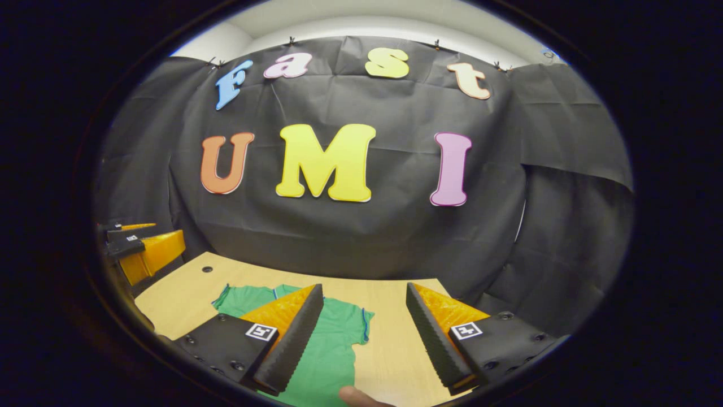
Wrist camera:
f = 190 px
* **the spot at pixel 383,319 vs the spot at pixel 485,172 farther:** the spot at pixel 485,172
